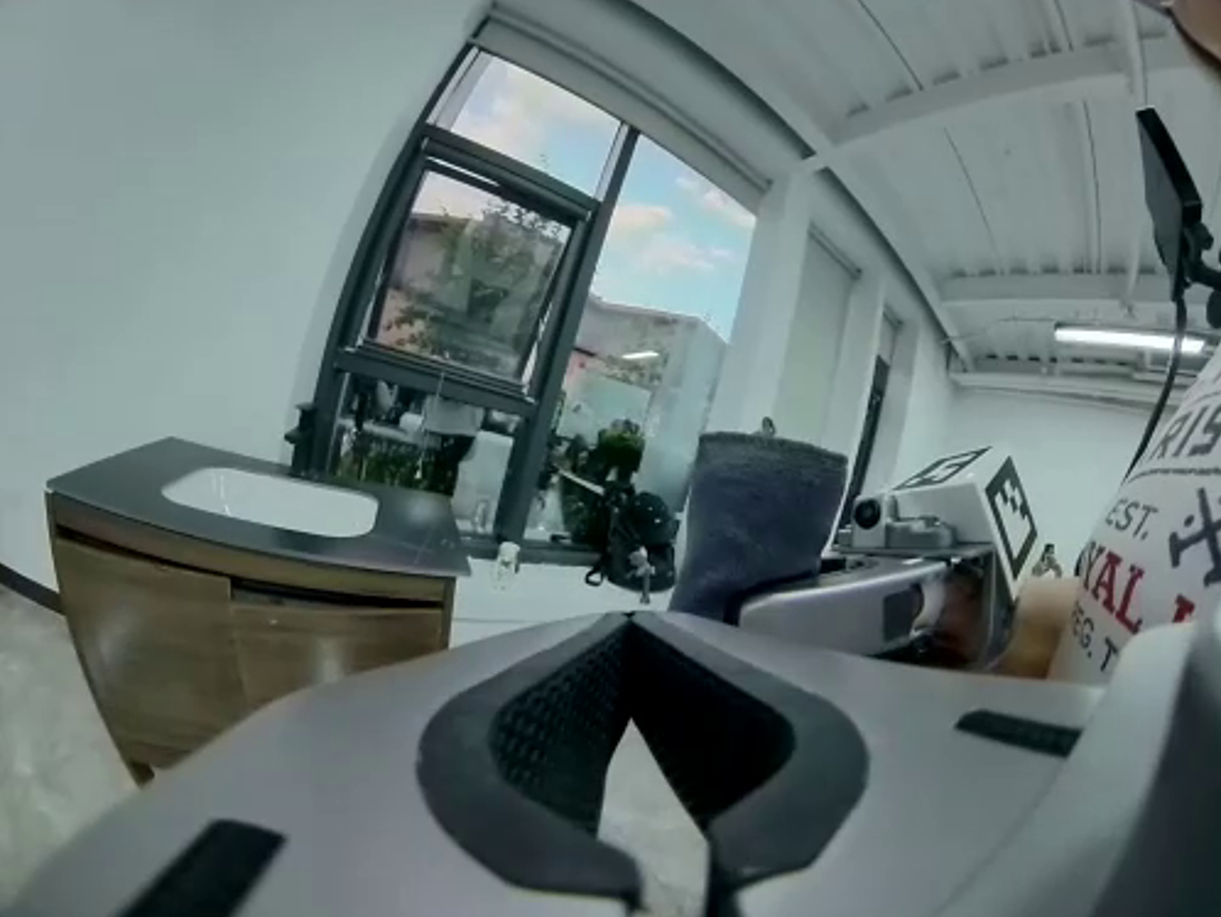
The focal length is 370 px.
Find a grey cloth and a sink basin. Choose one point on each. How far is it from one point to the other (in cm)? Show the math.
Grey cloth: pixel (763, 496), depth ≈ 13.0 cm
Sink basin: pixel (312, 498), depth ≈ 70.5 cm
Gap in the image plane ≈ 79.0 cm
Depth gap = 70.5 - 13.0 = 57.5 cm
Distance = √(gap in the image plane² + depth gap²) = √(79.0² + 57.5²) = 97.7 cm
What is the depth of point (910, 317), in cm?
264.8
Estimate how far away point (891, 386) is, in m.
2.746
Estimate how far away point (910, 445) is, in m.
2.747
